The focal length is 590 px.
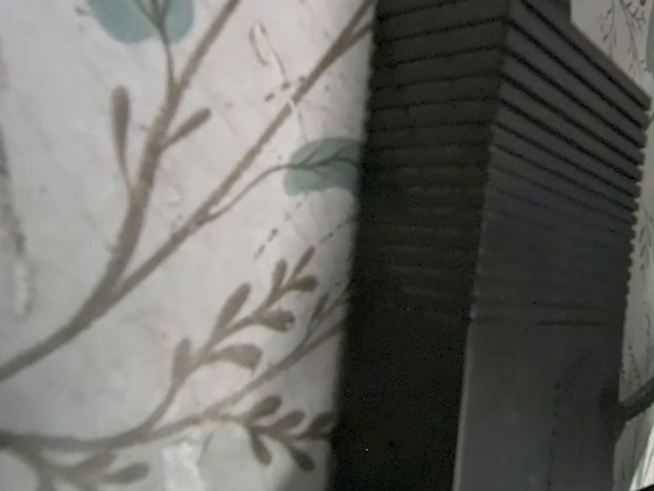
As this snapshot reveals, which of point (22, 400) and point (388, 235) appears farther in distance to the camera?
point (388, 235)

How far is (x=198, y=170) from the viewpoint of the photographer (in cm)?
8.4

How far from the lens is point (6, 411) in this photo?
0.07 metres

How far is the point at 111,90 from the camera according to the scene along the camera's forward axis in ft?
0.25

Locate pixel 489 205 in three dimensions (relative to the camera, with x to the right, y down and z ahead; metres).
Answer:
(0.025, -0.006, 0.088)

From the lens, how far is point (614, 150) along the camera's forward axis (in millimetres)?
117

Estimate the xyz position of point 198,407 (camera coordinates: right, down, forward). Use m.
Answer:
(-0.017, 0.021, 0.087)

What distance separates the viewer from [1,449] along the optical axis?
7.1 cm

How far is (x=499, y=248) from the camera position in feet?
0.30

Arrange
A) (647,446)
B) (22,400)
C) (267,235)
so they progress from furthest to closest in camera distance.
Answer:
(647,446) → (267,235) → (22,400)

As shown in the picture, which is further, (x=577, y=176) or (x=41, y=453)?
(x=577, y=176)

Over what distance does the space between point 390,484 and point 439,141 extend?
0.05 m

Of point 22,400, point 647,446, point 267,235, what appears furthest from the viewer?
point 647,446

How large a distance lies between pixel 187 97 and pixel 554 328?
0.07m

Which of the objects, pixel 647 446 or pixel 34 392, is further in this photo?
pixel 647 446

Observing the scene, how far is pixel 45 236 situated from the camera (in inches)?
2.84

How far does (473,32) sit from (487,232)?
0.097ft

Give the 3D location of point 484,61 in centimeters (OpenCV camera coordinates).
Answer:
(2.5, -2.6, 8.9)

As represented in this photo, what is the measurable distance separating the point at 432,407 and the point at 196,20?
6.1cm

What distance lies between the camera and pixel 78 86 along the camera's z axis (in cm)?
7.3

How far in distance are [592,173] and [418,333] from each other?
0.05m

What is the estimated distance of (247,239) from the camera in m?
0.09

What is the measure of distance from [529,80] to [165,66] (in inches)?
2.16
